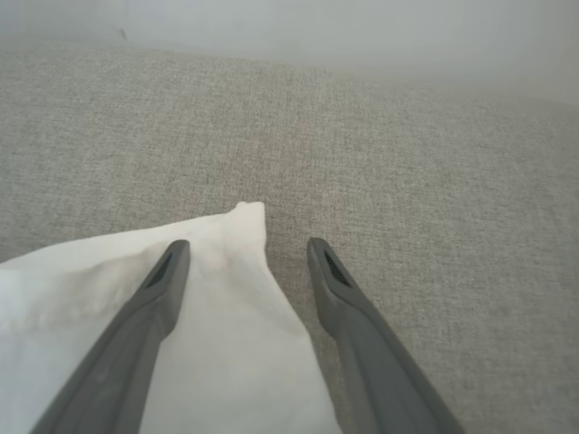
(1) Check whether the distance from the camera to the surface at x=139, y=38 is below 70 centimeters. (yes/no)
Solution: Yes
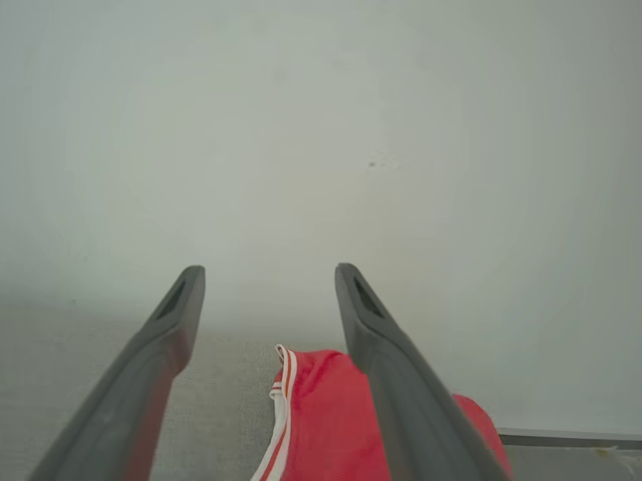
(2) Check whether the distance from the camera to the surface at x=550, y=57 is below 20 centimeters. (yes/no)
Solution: No
